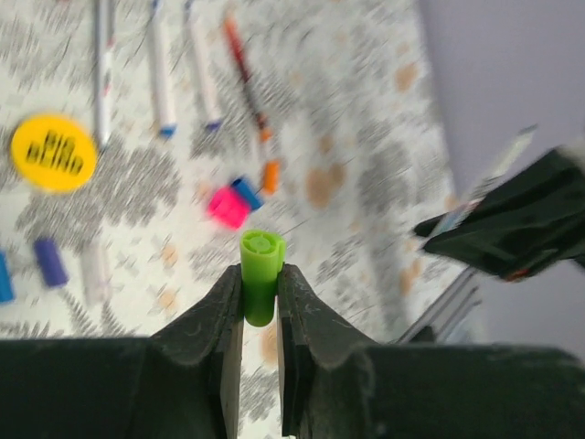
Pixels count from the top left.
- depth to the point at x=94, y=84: 26.9 cm
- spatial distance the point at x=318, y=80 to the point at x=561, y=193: 27.2 cm
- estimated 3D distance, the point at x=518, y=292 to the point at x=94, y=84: 74.9 cm
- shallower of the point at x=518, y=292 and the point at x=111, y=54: the point at x=111, y=54
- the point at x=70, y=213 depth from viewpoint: 25.0 cm
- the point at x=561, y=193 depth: 29.9 cm
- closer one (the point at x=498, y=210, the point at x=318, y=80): the point at x=498, y=210
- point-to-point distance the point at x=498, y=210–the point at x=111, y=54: 31.8 cm
